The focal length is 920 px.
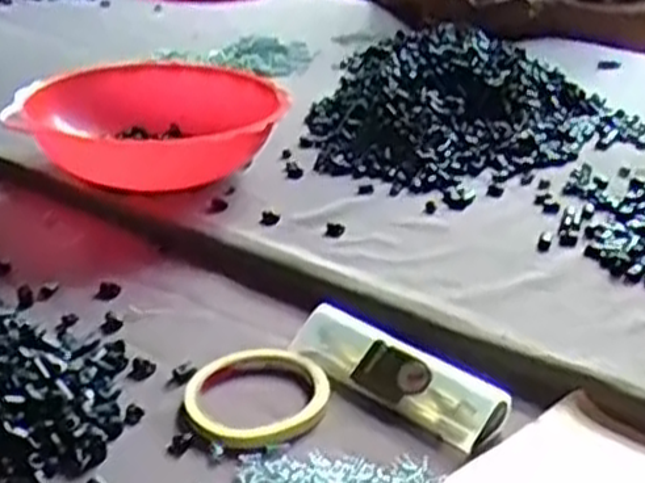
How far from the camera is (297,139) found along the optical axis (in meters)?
0.998

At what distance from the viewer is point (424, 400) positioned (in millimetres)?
585

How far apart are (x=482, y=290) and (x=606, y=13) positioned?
0.858 meters

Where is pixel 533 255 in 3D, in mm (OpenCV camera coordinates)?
(178, 12, 770)

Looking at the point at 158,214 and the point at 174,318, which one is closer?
the point at 174,318

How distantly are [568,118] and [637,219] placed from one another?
0.953 feet

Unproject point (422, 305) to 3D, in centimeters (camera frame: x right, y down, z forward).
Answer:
(7.4, 4.7, 68.2)

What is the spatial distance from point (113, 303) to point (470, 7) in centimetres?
94.3

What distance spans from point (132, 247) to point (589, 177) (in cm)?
46.7

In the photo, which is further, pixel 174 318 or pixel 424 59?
pixel 424 59

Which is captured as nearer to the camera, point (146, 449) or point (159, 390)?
point (146, 449)

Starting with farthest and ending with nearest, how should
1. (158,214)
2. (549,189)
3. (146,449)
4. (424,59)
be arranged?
(424,59) → (549,189) → (158,214) → (146,449)

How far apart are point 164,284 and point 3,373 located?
0.204m

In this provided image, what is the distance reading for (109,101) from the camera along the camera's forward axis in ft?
3.181

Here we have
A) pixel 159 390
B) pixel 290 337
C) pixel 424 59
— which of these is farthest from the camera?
pixel 424 59

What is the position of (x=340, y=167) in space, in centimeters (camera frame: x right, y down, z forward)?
(1.9, -7.6, 94.3)

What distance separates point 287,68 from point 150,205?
1.717 ft

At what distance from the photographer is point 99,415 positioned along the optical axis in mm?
572

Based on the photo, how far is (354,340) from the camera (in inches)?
25.07

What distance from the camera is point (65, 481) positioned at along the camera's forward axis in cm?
52.2

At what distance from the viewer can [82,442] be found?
0.542 metres

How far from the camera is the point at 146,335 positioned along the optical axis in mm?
671

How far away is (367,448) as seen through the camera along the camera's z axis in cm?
55.4
